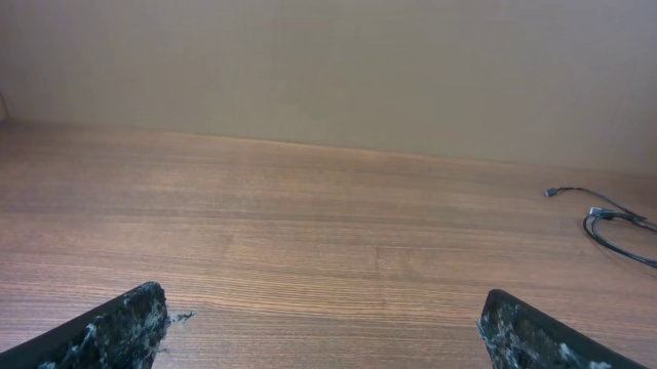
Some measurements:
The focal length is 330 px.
How far does the surface at (293,155) lie from the point of view of this shot? Reply in plain English.
The range from the camera to the surface at (293,155) is 58 cm.
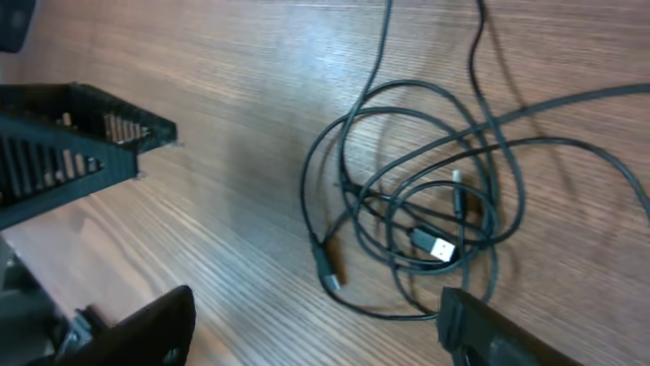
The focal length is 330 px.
How far does the silvery plug at (443,247) lie from the point of view of this shot? Reply in plain English.
The range from the camera to the silvery plug at (443,247) is 22 cm.
